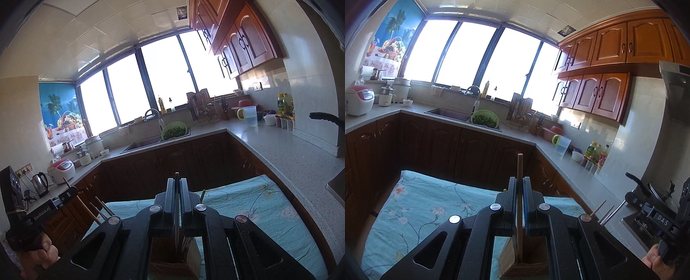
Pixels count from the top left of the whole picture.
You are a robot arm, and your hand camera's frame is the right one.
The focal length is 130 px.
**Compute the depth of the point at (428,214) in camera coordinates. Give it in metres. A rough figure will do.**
The point at (428,214) sits about 0.27 metres away.

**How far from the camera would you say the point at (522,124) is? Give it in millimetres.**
Around 1591 millimetres.

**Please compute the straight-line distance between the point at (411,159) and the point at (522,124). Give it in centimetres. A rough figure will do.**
They're about 134 centimetres apart.

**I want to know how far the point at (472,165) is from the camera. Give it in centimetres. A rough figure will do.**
The camera is 123 centimetres from the point at (472,165).

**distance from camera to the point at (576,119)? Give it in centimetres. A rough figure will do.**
I'd say 161 centimetres.

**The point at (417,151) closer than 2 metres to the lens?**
Yes.

